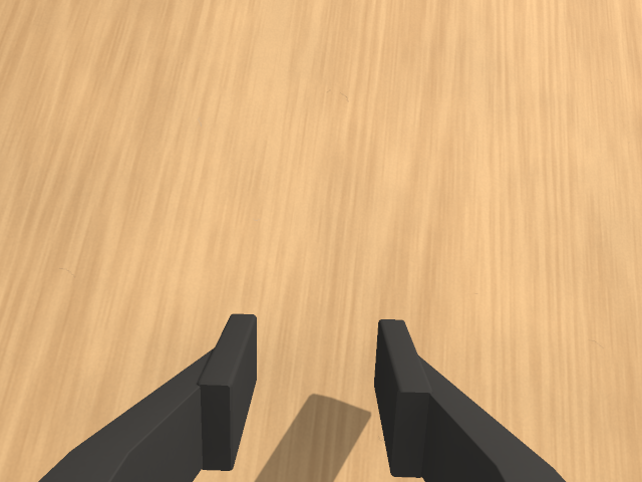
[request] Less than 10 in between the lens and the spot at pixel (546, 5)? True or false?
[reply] True.
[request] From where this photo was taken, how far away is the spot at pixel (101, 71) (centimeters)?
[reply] I'd say 15.2 cm.
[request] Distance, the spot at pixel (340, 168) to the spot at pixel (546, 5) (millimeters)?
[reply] Approximately 112 mm.
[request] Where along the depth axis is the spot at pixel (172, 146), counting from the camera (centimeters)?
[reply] 14.8 cm or so.
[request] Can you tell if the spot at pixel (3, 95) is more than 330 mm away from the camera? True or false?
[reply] False.
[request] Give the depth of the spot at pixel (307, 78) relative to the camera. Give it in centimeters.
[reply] Approximately 16.1 cm.
